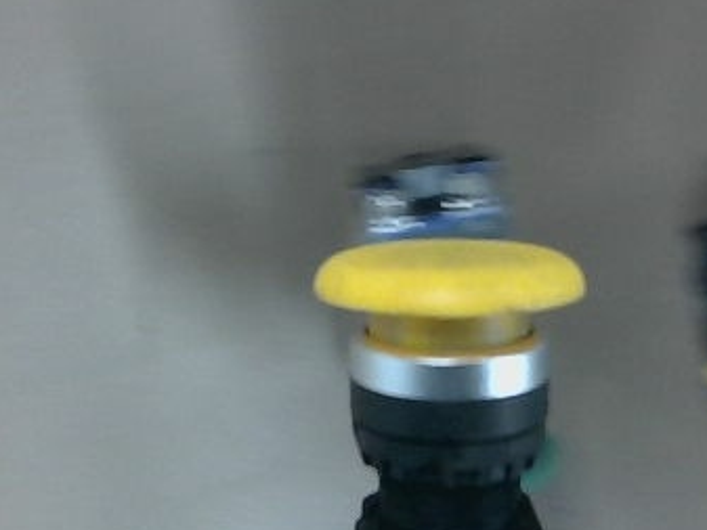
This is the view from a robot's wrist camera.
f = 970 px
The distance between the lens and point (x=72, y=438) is 28.3 centimetres.
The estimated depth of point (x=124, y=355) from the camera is 27.9 centimetres.
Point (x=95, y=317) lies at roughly 27.7 centimetres from the camera.
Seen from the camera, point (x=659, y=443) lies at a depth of 29.4 centimetres.
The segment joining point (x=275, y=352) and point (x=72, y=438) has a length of 6.4 centimetres.
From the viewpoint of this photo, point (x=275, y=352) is 28.2 centimetres away.
